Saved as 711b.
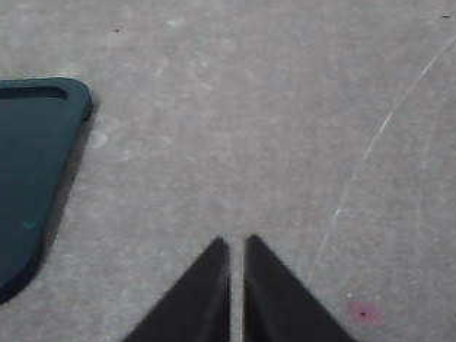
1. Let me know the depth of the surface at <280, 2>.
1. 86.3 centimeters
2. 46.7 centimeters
2
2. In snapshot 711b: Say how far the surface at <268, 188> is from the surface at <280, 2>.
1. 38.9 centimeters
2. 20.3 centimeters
2
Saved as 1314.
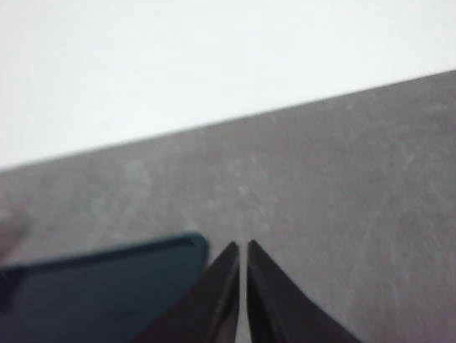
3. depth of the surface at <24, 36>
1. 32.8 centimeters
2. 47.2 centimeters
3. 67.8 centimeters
3
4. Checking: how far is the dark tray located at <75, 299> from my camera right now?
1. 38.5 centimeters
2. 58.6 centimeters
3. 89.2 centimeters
1
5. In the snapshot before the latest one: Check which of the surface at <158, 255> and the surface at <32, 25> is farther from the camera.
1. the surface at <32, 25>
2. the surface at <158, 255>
1
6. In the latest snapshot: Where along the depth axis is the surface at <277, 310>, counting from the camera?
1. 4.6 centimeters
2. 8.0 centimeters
2
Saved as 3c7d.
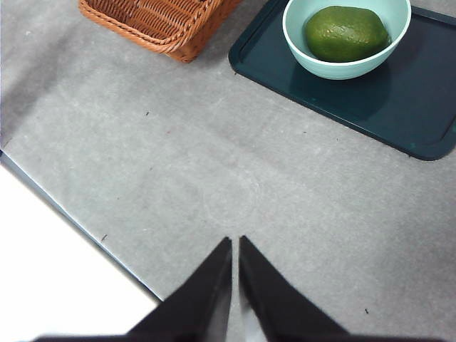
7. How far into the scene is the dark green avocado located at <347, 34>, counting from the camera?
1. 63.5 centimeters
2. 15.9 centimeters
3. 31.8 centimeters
3
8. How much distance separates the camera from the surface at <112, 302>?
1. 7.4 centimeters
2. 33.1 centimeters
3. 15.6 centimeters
2
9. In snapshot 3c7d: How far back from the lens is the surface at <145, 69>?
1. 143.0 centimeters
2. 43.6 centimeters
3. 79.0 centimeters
2
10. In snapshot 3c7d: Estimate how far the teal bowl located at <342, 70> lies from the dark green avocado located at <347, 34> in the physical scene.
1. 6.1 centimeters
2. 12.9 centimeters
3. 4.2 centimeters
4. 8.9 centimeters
3
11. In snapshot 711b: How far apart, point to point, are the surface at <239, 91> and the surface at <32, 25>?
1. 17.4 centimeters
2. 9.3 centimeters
1
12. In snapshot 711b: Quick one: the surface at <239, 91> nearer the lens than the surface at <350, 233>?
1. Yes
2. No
2
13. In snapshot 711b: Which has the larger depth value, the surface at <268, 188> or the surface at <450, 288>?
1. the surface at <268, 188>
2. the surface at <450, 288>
1
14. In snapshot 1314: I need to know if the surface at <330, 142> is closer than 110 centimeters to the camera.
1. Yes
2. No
1
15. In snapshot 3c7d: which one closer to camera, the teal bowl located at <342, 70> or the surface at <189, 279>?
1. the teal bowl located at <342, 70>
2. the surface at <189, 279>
2
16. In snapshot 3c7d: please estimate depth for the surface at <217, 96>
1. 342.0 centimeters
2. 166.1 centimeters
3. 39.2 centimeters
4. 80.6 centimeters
3
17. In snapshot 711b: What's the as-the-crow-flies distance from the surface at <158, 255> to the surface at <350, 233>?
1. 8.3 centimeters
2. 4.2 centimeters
1
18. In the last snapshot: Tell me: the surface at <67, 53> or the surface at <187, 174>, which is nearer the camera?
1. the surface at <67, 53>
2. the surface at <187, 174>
2
